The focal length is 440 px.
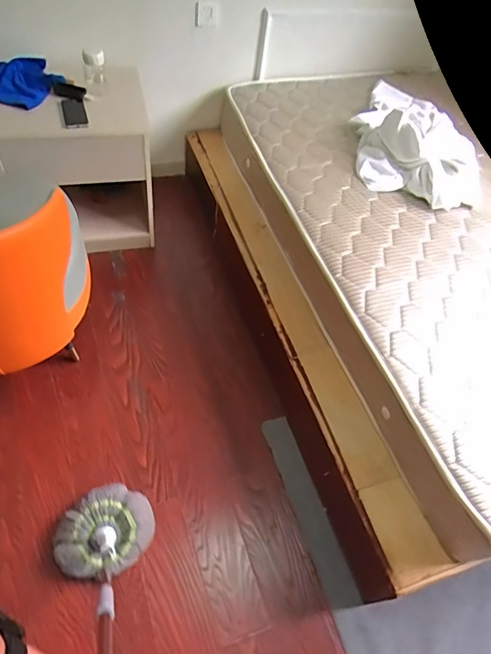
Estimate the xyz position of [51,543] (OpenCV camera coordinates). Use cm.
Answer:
(-54.8, 61.3, 122.0)

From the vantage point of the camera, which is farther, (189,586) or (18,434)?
(18,434)

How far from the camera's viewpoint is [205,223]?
6.120 feet

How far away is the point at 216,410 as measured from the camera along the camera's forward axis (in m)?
1.55

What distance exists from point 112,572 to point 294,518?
1.791ft

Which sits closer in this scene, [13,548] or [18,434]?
[13,548]

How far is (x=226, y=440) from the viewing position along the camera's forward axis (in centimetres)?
147.7

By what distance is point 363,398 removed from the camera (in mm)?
1269

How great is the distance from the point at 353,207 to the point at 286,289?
35.6 centimetres

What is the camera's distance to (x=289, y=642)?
1158 millimetres

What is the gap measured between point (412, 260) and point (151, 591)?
125.1 centimetres

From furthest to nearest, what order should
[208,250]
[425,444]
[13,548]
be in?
[208,250], [13,548], [425,444]

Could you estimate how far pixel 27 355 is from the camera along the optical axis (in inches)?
51.13

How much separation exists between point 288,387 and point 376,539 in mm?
560

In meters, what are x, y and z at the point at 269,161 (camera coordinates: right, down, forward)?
(0.084, -0.594, 1.611)

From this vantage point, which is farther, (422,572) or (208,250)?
(208,250)

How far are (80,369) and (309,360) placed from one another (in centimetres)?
83.5

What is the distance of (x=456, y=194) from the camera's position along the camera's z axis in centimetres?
154.9

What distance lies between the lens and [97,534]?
1207 mm

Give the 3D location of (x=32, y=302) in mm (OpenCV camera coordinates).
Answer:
(-550, -64, 1127)

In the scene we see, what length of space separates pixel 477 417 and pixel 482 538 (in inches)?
11.00

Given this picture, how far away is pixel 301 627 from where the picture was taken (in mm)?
1181

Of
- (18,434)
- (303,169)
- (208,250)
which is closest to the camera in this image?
(18,434)
